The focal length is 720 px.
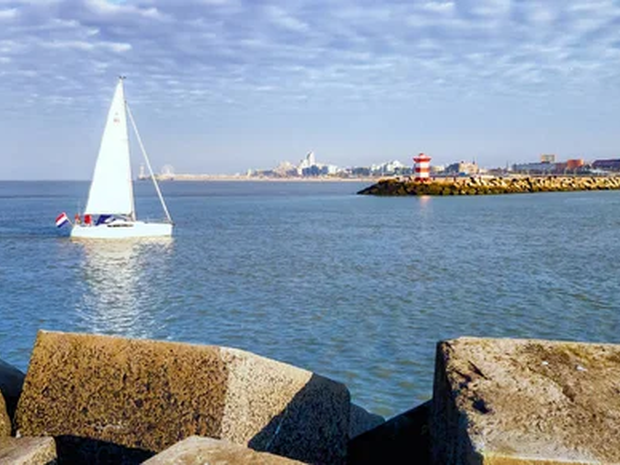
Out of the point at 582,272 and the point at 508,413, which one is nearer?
the point at 508,413

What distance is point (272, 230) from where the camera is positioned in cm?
4457

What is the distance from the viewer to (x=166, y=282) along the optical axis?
22.7 metres

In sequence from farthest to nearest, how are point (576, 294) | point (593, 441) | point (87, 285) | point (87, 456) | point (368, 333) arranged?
1. point (87, 285)
2. point (576, 294)
3. point (368, 333)
4. point (87, 456)
5. point (593, 441)

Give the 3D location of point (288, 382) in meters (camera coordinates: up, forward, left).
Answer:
(-0.93, 4.46, 0.14)

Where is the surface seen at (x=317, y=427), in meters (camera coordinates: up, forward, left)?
(-1.22, 4.52, -0.04)

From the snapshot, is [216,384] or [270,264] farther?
[270,264]

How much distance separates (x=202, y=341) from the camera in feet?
44.8

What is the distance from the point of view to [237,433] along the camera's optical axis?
4.00 metres

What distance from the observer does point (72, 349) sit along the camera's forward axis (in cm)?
427

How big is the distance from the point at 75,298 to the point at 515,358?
17.9 metres

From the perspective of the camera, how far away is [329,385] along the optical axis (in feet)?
15.7

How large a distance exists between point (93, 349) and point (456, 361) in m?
2.12

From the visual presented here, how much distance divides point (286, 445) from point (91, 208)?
123 feet

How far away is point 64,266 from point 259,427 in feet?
83.0

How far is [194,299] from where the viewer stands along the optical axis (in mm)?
18941

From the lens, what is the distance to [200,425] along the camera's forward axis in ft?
13.0

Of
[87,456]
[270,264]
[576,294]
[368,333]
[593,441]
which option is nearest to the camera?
[593,441]

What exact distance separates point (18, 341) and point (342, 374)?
687cm

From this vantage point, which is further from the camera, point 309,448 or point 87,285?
point 87,285

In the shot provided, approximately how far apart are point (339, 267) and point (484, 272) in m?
4.92

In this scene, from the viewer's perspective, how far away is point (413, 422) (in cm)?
495

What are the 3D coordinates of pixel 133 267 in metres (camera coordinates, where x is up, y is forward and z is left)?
(-1.35, 27.19, 6.77)
